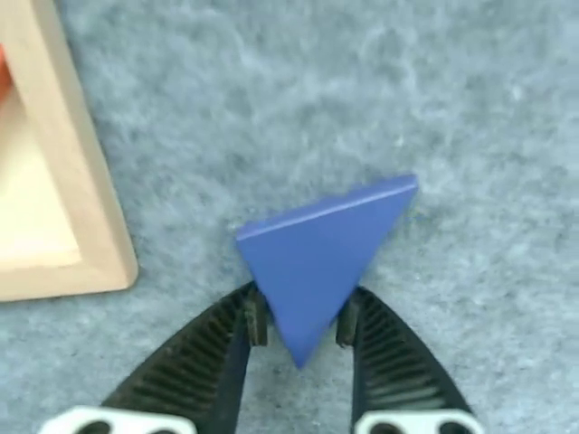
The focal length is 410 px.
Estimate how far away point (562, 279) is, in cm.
12.4
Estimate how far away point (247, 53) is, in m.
0.101
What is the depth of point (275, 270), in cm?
11.8
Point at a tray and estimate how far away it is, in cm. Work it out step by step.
Location: (91, 208)
Edges: (69, 50), (69, 295)
Size in the image = 295 - 50 = 245 px
Real size ~ 6.8 cm
Depth = focal length * real size / size in the image = 410 * 6.8 / 245 = 11.4 cm
